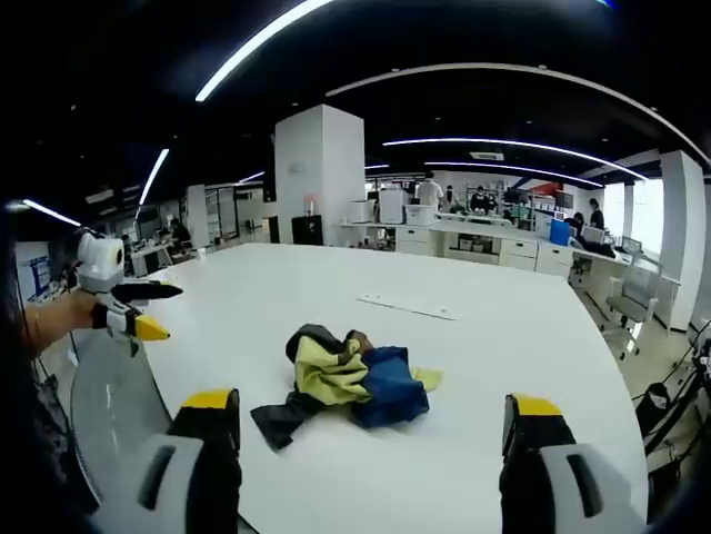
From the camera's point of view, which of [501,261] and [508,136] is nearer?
[501,261]

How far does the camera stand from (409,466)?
0.215 meters

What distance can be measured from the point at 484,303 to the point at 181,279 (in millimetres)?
1385

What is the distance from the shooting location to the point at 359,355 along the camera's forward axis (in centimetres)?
33.8

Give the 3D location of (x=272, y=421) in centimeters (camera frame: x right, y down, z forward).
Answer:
(-13.4, 19.4, 27.3)

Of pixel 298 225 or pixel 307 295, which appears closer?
pixel 307 295

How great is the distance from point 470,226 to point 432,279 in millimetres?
2162

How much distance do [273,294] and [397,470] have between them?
0.661 metres

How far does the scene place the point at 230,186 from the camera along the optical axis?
550.6 cm

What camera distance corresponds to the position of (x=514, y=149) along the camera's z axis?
4.267m

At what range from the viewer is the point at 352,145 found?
9.939 feet

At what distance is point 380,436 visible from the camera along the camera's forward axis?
26.3 cm

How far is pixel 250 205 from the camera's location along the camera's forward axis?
5655 millimetres

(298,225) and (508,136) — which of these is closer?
(298,225)

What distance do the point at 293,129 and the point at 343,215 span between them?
1.523 m

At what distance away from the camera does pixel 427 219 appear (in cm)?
245.5

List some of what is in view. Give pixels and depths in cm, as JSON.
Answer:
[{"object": "thin pale strip", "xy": [406, 306], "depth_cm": 62.9}]

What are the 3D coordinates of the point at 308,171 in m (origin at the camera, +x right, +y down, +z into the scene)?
(-0.776, -1.491, 2.783)
